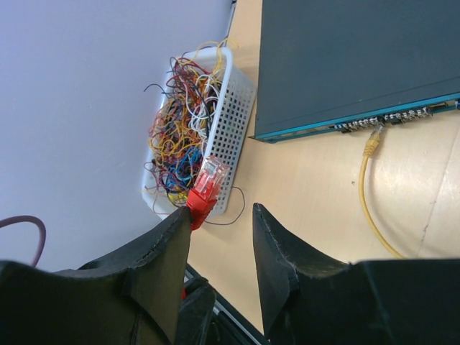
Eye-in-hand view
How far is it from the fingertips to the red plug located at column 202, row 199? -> roughly 12 mm
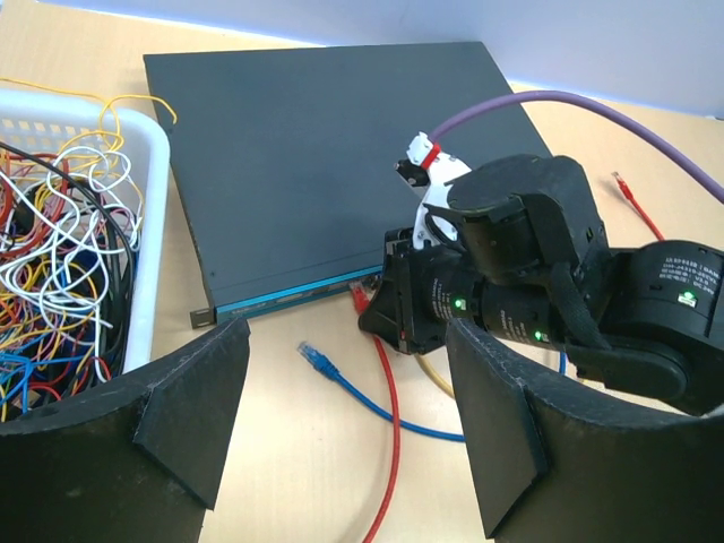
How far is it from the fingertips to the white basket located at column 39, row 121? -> roughly 320 mm
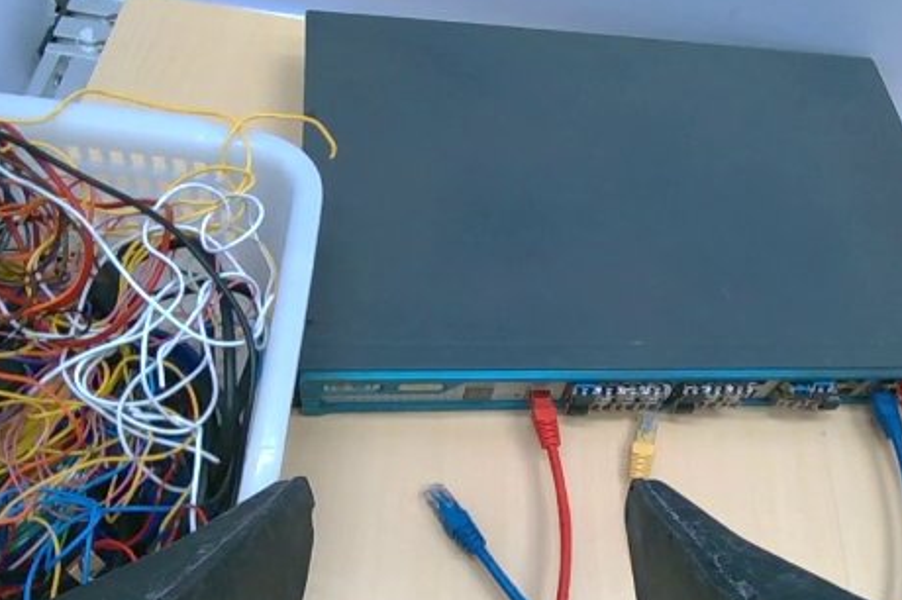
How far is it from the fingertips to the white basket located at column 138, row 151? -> roughly 312 mm
